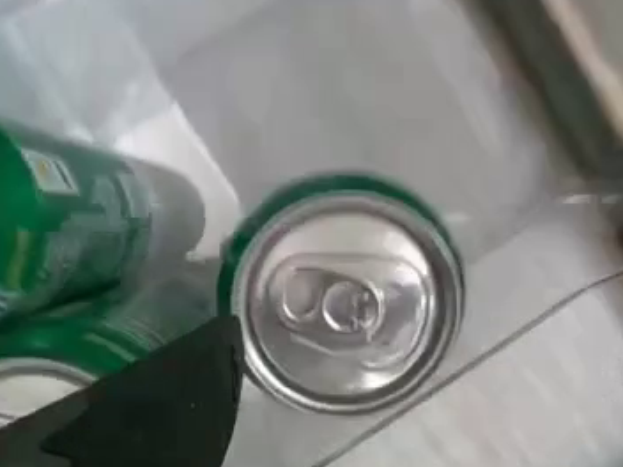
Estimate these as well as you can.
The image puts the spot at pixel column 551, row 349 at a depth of 271mm.
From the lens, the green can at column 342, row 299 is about 138mm away.
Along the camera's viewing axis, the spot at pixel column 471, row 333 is 271mm out.
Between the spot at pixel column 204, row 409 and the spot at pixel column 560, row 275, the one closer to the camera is the spot at pixel column 204, row 409.
